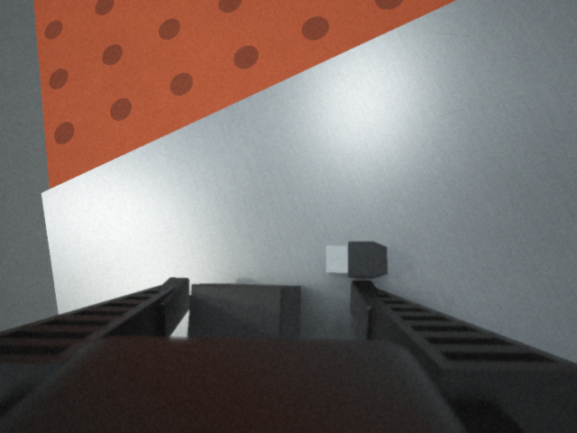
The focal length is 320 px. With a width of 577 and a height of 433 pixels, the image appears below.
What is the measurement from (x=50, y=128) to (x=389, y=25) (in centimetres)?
23.6

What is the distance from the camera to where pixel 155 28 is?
0.224m

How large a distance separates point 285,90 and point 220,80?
4.5 cm

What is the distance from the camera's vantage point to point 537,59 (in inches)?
6.40

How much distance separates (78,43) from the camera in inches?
9.36

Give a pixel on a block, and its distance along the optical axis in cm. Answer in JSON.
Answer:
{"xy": [244, 310], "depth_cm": 12.8}

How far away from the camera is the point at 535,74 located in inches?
6.36

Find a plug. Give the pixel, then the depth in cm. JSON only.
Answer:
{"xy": [358, 259], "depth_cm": 14.8}

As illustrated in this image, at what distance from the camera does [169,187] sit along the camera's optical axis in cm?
19.5

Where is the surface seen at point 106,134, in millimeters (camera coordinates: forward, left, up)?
(215, 122, 55)

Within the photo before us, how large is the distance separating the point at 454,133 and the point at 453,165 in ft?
0.056

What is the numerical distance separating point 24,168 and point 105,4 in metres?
1.199

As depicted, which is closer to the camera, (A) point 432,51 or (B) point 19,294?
(A) point 432,51

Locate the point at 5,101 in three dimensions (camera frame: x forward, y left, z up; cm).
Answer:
(122.1, 108.3, 44.0)

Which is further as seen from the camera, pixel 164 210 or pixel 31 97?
pixel 31 97

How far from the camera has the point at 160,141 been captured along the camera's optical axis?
20.4 centimetres

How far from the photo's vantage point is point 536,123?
0.514 feet

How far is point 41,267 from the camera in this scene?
1.033m

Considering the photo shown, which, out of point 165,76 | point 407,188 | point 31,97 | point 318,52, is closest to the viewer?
point 407,188
